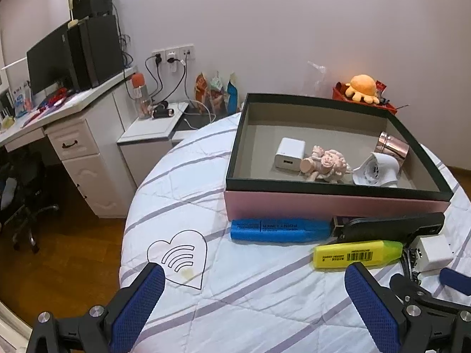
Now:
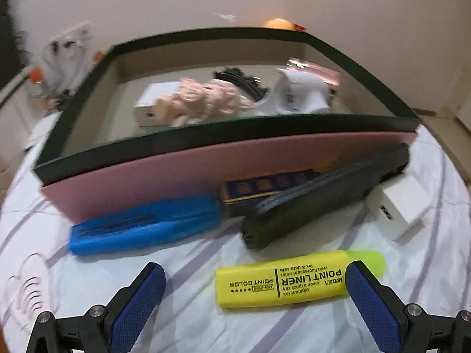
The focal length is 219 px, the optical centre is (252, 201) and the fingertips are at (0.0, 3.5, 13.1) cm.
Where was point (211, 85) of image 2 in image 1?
[332, 154]
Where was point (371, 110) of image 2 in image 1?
[424, 183]
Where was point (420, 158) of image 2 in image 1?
[454, 221]
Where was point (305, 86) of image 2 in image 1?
[386, 166]
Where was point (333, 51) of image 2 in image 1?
[405, 131]
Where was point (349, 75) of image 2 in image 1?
[414, 152]
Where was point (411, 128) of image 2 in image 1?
[446, 200]
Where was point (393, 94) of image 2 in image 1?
[440, 174]
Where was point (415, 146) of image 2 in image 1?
[453, 212]
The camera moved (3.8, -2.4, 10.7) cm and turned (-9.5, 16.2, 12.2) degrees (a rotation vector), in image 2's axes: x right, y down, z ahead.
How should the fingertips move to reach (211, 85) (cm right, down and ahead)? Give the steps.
Same point in image 1: (332, 154)
Lens distortion: too large to triangulate
Depth ≈ 15.3 cm
Right of the camera ≈ -3.2 cm
Down from the camera ≈ -9.1 cm
From the fingertips = (right, down, depth) − fingertips = (-3.2, -9.1, 15.3) − (0.0, 3.5, 13.1) = (-3.2, -12.6, 2.2) cm
Between the fingers? no
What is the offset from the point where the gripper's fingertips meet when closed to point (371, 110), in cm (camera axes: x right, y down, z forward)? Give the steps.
Same point in image 1: (424, 183)
Lens distortion: too large to triangulate
Depth ≈ 18.8 cm
Right of the camera ≈ 12.3 cm
Down from the camera ≈ -9.4 cm
From the fingertips = (right, down, depth) − fingertips = (12.3, -9.4, 18.8) − (0.0, 3.5, 13.1) = (12.3, -12.9, 5.7) cm
Between the fingers? no
